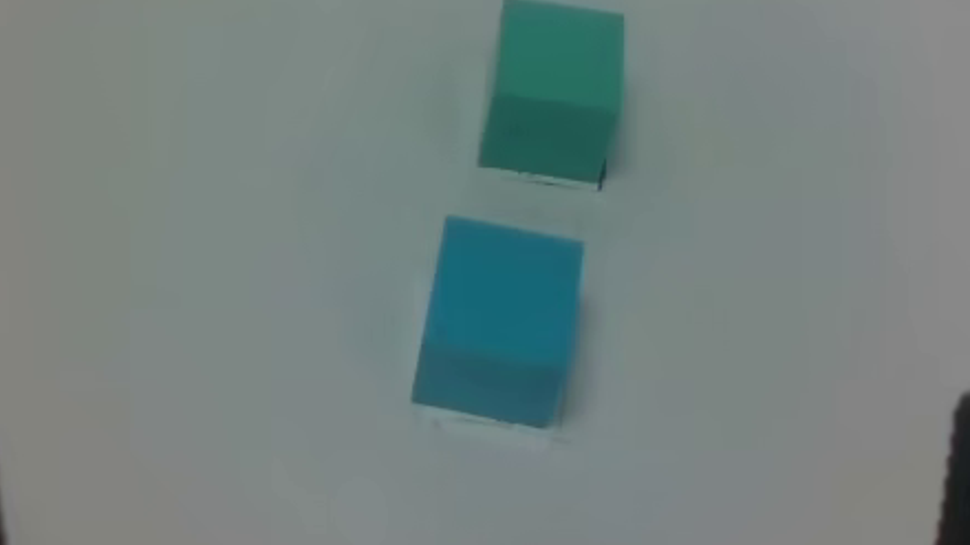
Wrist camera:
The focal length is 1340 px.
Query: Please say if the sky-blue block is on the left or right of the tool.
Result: Right
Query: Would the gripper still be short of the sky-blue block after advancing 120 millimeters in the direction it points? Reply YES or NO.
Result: YES
